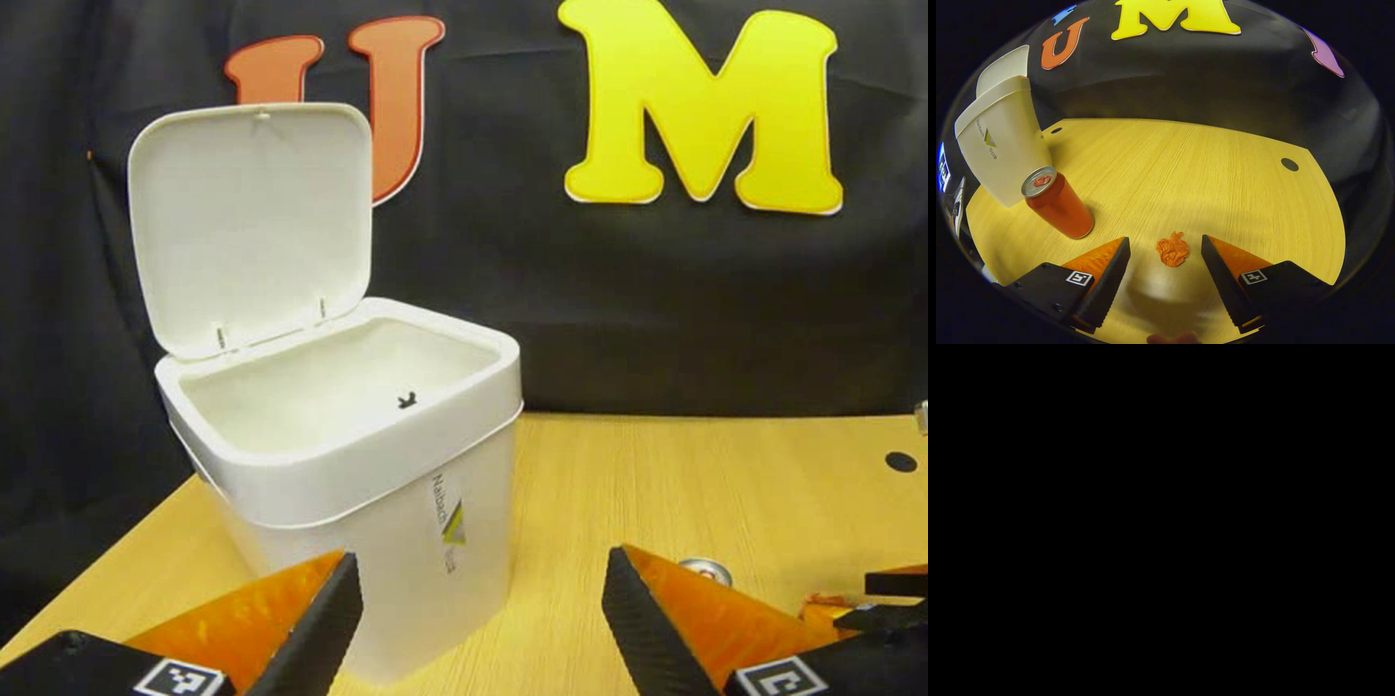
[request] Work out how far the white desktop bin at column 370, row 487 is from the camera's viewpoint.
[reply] 0.232m
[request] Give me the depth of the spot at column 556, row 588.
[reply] 0.424m
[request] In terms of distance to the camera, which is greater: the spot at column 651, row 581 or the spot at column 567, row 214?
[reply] the spot at column 567, row 214
